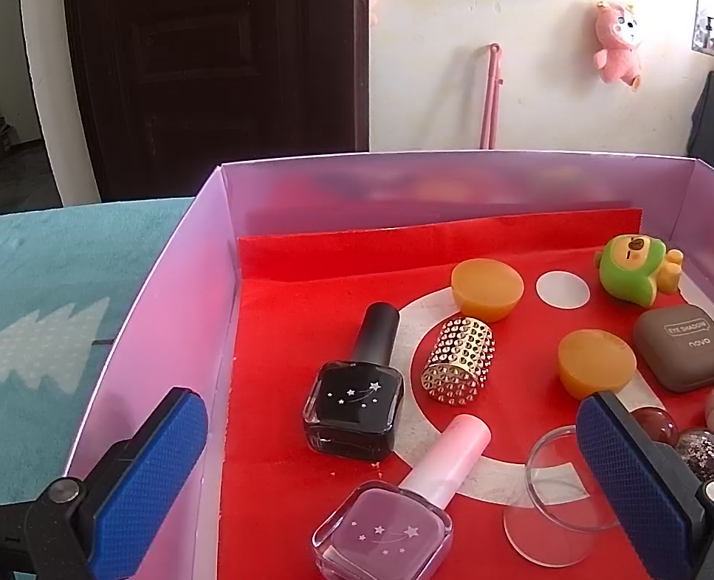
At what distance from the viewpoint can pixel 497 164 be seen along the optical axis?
238 millimetres

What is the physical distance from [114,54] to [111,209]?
0.834 metres

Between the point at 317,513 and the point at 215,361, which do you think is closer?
the point at 317,513

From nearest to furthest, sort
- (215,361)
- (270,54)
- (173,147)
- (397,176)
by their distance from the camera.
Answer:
(215,361) → (397,176) → (270,54) → (173,147)

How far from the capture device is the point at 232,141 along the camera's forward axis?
95.8cm

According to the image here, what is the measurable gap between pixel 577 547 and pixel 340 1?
0.853 m

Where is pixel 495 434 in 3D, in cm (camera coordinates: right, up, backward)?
(5.5, -5.9, -17.2)

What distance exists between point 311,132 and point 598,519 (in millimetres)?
882

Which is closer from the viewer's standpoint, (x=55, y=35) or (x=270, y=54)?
(x=270, y=54)

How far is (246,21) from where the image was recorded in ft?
2.535

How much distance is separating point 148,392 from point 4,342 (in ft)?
0.575

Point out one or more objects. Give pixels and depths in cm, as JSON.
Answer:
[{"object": "pink nail polish bottle", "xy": [393, 524], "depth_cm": 12.3}]

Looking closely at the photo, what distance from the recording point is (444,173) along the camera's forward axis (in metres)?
0.239

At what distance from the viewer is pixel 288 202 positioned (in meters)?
0.243

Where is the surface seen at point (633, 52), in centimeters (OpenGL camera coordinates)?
(73.7, 63.3, -93.5)

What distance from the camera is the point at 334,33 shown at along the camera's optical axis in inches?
29.55

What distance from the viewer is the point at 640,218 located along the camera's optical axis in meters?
0.256

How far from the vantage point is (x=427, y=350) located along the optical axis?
21.2cm
